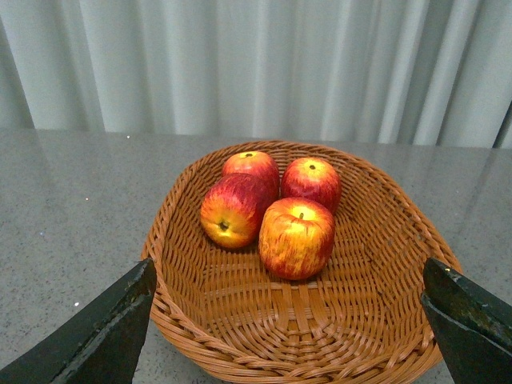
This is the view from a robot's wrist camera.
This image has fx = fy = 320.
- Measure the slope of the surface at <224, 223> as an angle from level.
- Around 88°.
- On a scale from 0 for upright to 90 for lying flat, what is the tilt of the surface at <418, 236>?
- Around 31°.
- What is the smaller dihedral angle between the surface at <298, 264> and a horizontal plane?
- Around 88°.
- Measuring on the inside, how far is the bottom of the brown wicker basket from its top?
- Around 5 centimetres.
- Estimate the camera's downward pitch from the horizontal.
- Around 29°.
